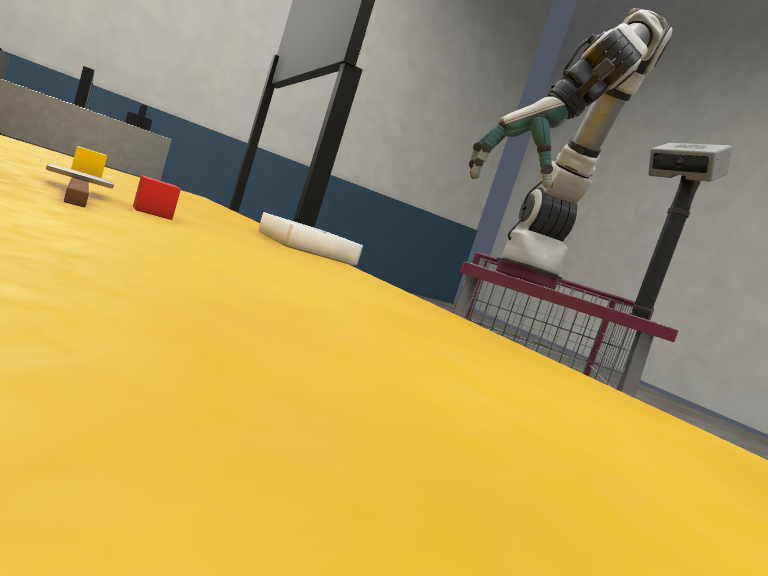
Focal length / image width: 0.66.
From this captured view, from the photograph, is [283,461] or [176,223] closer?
[283,461]

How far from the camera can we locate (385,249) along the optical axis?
9533 mm

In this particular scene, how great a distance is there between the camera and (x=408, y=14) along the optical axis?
342.23 inches

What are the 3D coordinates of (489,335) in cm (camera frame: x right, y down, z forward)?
(12.6, 5.7, 61.3)

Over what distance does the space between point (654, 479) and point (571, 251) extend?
9.78 meters

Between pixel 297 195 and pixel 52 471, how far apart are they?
8.60m

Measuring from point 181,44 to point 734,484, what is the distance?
8292 mm

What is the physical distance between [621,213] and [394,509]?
959.2cm

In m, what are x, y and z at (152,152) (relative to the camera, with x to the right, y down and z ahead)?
(-1.951, -1.142, 4.315)

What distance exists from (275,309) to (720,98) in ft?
31.12

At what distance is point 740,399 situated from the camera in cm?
670.7

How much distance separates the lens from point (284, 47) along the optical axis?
3.57 m

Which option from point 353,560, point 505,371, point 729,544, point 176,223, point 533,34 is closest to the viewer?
point 353,560

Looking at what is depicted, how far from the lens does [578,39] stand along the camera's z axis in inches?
409.33

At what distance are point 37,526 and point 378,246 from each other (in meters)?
9.38

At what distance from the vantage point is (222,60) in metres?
7.46

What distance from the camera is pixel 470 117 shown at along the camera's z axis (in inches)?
385.91

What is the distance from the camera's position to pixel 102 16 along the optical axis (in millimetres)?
6650

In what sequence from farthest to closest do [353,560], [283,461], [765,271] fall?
[765,271], [283,461], [353,560]

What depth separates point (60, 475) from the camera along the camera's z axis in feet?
0.37

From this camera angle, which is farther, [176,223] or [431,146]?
[431,146]

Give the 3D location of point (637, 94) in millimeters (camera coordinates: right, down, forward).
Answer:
(4445, -3393, 8980)

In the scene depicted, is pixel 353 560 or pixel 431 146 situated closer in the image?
pixel 353 560
